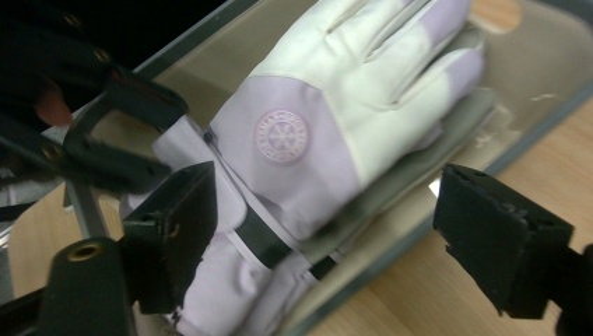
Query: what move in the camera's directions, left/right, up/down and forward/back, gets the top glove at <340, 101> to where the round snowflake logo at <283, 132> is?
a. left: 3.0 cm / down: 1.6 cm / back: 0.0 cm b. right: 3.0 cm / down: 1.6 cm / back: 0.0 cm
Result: a
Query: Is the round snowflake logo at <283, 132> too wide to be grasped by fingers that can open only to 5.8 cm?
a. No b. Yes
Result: a
